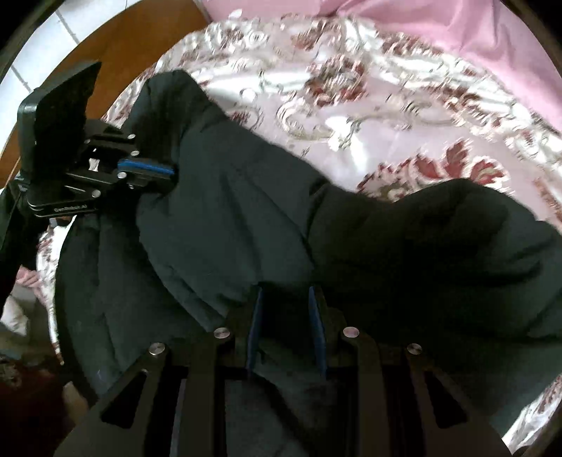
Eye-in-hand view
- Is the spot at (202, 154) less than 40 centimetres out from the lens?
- yes
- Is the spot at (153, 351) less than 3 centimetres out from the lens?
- no
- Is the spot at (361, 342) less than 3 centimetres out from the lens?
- no
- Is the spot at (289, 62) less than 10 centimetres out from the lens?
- no
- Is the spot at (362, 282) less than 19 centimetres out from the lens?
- yes
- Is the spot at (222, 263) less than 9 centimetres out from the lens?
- no
